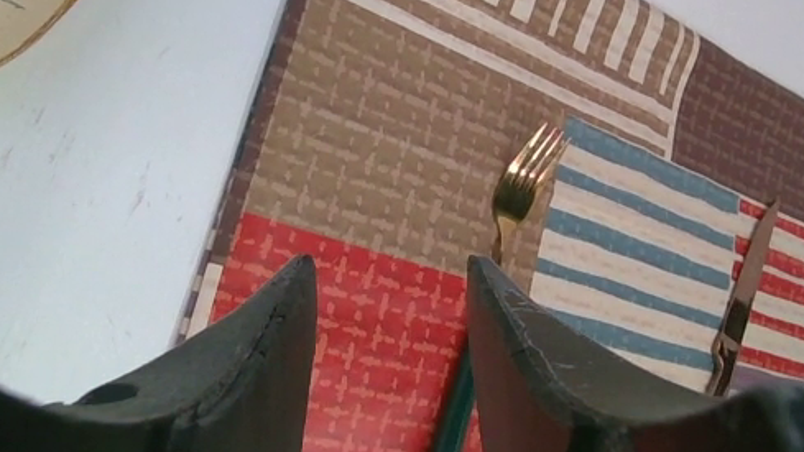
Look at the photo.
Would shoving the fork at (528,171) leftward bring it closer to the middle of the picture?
yes
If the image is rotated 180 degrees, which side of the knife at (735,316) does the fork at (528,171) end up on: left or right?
right
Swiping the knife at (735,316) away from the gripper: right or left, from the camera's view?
right
